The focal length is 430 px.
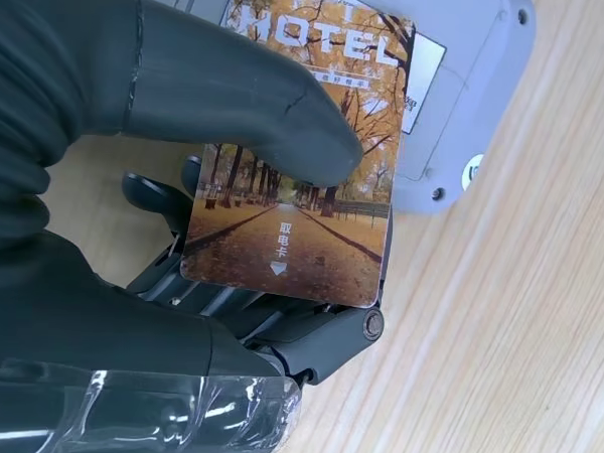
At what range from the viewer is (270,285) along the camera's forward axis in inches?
5.00

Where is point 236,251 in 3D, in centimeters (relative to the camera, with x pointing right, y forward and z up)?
(-1.9, 12.9, -0.7)

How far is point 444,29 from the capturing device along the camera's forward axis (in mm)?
150

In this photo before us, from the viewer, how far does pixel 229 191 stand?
0.427 ft

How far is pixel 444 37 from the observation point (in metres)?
0.15

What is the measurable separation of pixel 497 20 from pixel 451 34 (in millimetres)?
19

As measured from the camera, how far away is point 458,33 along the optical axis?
15.1 cm

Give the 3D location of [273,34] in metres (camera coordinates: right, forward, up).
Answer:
(-0.009, 0.135, 0.059)

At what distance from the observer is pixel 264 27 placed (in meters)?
0.14

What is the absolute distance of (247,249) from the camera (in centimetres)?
12.8

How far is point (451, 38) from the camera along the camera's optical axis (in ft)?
0.50

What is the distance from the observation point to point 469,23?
151 mm

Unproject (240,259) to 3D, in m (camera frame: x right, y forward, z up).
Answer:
(-0.018, 0.128, -0.010)
